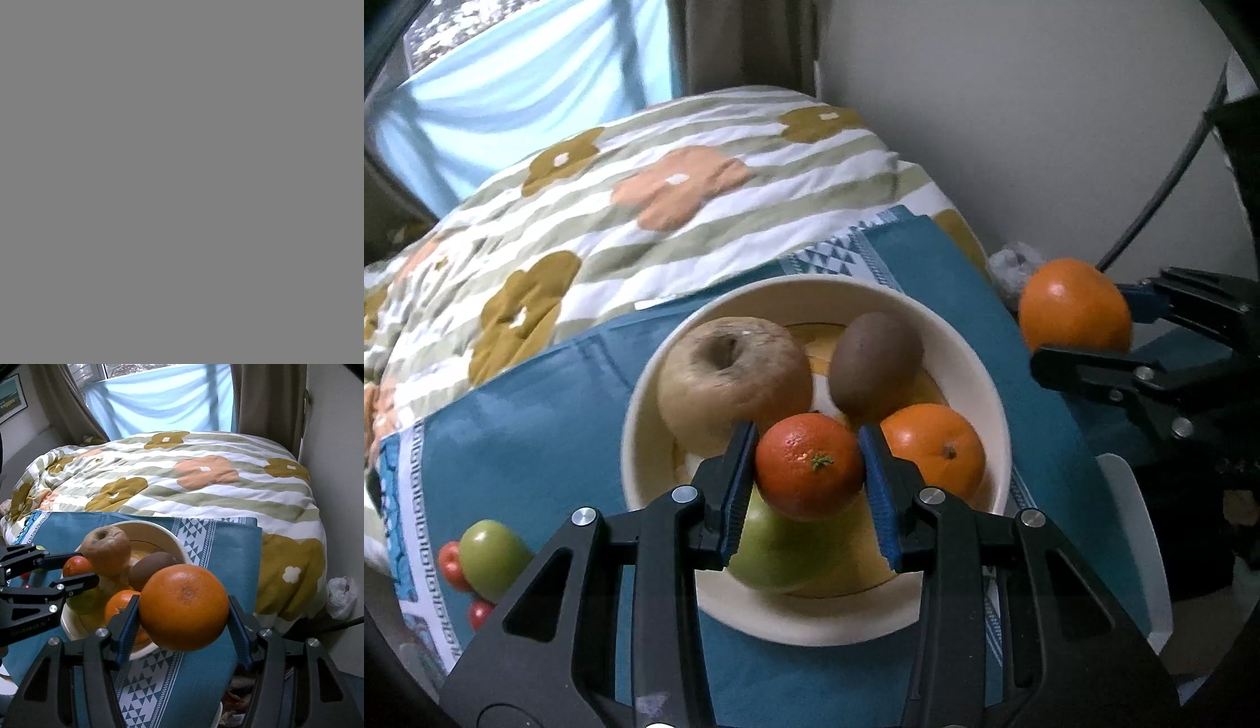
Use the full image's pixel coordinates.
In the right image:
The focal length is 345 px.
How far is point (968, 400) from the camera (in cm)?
18.0
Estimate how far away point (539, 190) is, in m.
0.611
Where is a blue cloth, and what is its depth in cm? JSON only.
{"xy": [532, 426], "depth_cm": 17.4}
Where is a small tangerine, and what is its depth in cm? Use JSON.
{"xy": [809, 474], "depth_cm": 9.1}
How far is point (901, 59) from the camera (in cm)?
66.6
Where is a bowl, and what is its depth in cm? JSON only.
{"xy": [992, 392], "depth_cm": 16.8}
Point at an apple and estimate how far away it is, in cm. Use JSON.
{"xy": [734, 381], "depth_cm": 13.0}
